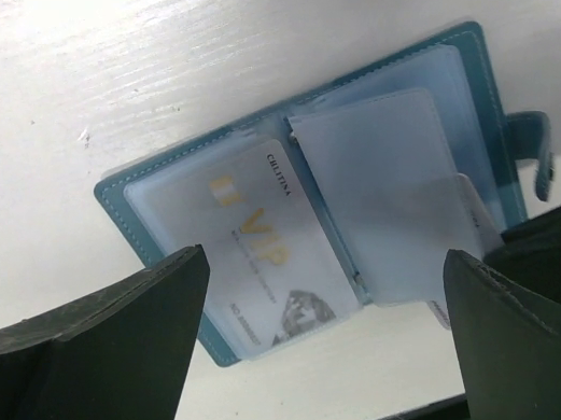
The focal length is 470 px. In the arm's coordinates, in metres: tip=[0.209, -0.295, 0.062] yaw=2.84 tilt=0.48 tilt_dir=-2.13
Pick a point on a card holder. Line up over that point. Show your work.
Card holder: pixel (202, 185)
Spot straight below the gripper: (318, 207)
Gap right in the picture ≈ -0.043 m
Gap up in the picture ≈ 0.012 m
Picture right, in the arm's axes = (cos(yaw), sin(yaw)) = (cos(2.84), sin(2.84)) = (-0.955, 0.297)
Picture up, in the arm's axes = (-sin(yaw), cos(yaw)) = (-0.297, -0.955)
Move = gap right × picture right + gap up × picture up = -0.043 × (-0.955, 0.297) + 0.012 × (-0.297, -0.955) = (0.038, -0.024) m
Target = tip + move = (0.209, -0.295) + (0.038, -0.024) = (0.247, -0.319) m
Distance to move = √(0.038² + (-0.024)²) = 0.045 m
Already lined up (within 0.02 m)? 0.045 ≥ 0.02, so no
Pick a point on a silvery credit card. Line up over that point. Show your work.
Silvery credit card: pixel (232, 207)
Spot straight below the gripper: (318, 207)
Gap right in the picture ≈ -0.033 m
Gap up in the picture ≈ 0.002 m
Picture right, in the arm's axes = (cos(yaw), sin(yaw)) = (cos(2.84), sin(2.84)) = (-0.955, 0.297)
Picture up, in the arm's axes = (-sin(yaw), cos(yaw)) = (-0.297, -0.955)
Move = gap right × picture right + gap up × picture up = -0.033 × (-0.955, 0.297) + 0.002 × (-0.297, -0.955) = (0.031, -0.012) m
Target = tip + move = (0.209, -0.295) + (0.031, -0.012) = (0.240, -0.307) m
Distance to move = √(0.031² + (-0.012)²) = 0.033 m
Already lined up (within 0.02 m)? 0.033 ≥ 0.02, so no
